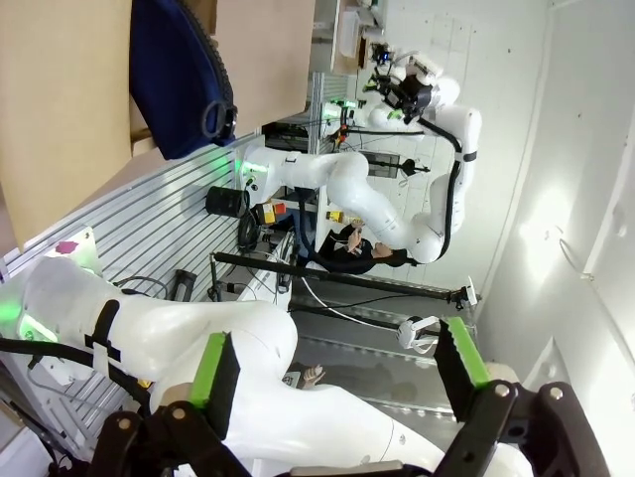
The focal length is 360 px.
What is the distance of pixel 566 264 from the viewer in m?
2.139

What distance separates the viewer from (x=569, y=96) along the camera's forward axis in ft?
7.337

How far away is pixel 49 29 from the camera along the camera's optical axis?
0.499 feet

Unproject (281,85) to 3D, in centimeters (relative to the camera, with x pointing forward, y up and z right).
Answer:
(93.1, 43.9, -10.5)

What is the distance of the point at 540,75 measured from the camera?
8.737ft

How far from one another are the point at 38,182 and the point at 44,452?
36.42 inches

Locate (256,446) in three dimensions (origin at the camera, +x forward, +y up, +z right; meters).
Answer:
(0.314, -0.199, -0.062)

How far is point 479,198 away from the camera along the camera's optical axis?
335.3 centimetres

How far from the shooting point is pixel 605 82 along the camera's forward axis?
1.683 metres

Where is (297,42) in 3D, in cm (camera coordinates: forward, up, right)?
(95.9, 60.3, -6.6)

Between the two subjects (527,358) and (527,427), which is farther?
(527,358)

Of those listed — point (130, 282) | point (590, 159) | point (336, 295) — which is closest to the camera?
point (130, 282)

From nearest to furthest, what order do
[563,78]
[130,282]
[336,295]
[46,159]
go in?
[46,159]
[130,282]
[563,78]
[336,295]

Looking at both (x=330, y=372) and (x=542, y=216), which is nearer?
(x=542, y=216)

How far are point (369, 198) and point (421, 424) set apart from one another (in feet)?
7.379

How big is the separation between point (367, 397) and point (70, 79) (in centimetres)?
304.0

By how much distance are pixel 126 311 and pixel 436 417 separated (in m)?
2.812

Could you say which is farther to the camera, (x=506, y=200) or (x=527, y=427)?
(x=506, y=200)

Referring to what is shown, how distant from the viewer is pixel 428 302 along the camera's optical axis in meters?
3.869

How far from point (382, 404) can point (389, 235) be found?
217.5cm

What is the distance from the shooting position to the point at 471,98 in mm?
2996

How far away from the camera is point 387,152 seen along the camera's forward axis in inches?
119.65

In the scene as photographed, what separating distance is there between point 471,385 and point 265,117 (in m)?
0.880
